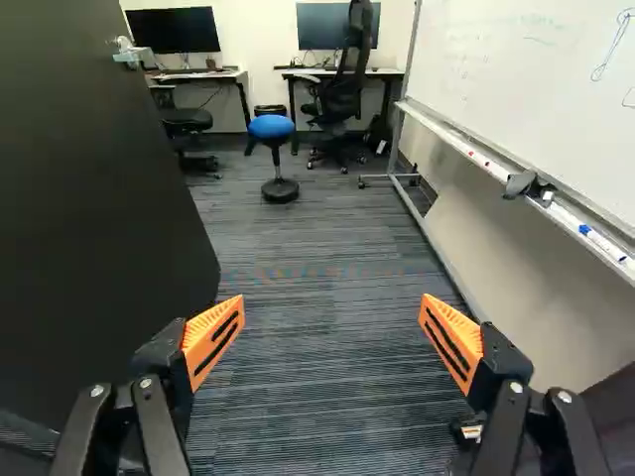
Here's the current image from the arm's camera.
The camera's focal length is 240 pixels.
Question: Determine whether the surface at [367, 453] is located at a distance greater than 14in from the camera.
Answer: yes

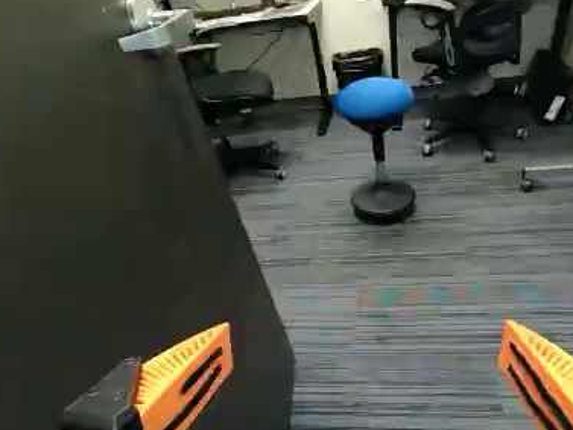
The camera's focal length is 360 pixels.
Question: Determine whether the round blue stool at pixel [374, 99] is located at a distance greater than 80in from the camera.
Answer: no

